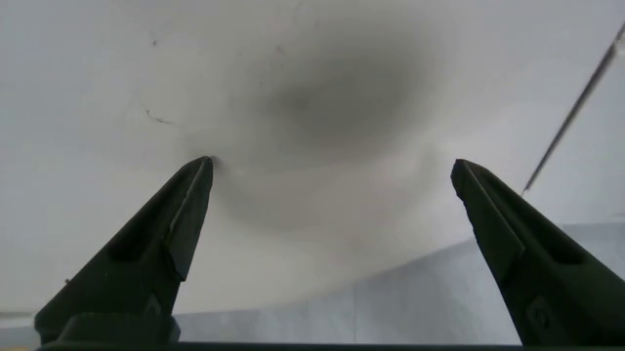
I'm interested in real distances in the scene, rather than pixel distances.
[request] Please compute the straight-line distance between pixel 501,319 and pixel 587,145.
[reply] 50.4 cm
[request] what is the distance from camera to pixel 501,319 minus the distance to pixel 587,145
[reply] 38.4 cm
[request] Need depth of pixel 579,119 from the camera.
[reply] 16.9 cm
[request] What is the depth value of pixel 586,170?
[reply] 22.0 cm
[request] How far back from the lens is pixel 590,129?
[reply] 17.8 cm
